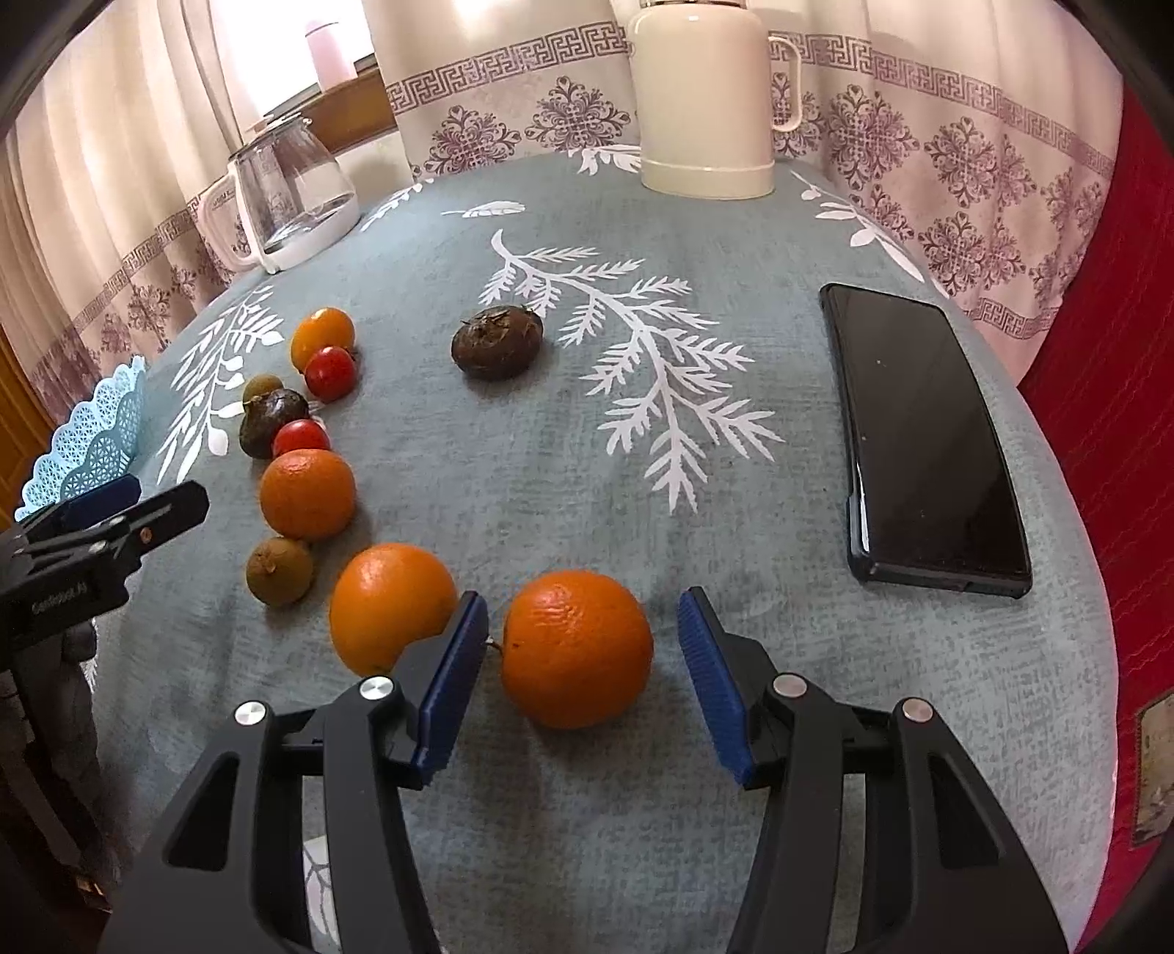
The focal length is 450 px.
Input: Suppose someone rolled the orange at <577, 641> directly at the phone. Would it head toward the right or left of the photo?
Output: right
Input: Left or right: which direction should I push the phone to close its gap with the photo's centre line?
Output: left
